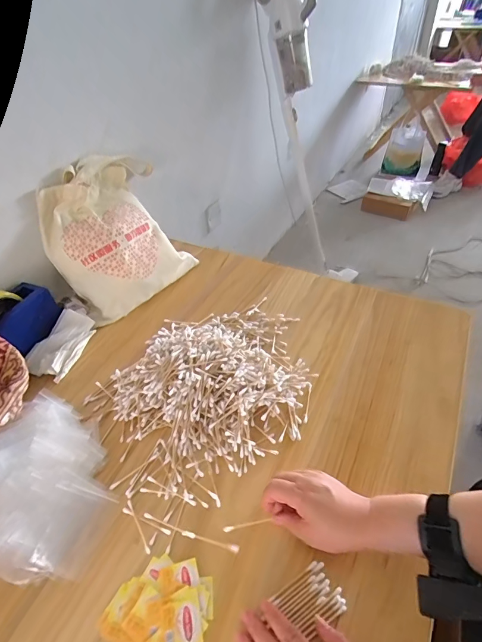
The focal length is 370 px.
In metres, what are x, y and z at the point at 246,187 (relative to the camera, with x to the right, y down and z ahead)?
(0.020, -0.534, 1.479)

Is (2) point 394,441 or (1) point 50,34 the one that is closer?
(2) point 394,441

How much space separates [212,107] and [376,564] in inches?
51.12

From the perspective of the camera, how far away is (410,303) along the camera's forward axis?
0.74 m

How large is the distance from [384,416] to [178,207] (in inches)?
53.21

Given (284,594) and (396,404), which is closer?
(284,594)

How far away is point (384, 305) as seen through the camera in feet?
2.44

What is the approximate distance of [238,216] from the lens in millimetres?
1628

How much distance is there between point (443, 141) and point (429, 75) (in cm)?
41.7

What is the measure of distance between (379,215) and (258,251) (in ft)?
2.34

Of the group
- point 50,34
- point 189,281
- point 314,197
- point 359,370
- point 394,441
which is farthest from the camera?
point 314,197

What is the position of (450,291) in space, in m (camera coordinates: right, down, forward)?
(0.896, -0.127, 1.591)

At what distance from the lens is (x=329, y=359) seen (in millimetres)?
648

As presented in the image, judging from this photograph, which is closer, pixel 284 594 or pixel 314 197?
pixel 284 594

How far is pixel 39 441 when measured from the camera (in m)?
0.53

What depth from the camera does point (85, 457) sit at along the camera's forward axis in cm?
51.2

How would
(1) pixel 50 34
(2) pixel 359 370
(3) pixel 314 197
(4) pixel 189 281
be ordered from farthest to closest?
(3) pixel 314 197 → (1) pixel 50 34 → (4) pixel 189 281 → (2) pixel 359 370

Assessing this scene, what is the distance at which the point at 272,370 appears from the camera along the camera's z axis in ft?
1.97

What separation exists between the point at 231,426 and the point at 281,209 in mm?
1160

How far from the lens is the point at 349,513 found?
0.40 metres

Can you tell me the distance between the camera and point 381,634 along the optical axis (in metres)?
0.38

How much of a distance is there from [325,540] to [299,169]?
1.19 m

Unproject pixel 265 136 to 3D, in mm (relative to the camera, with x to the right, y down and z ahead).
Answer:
(84, -625, 1251)
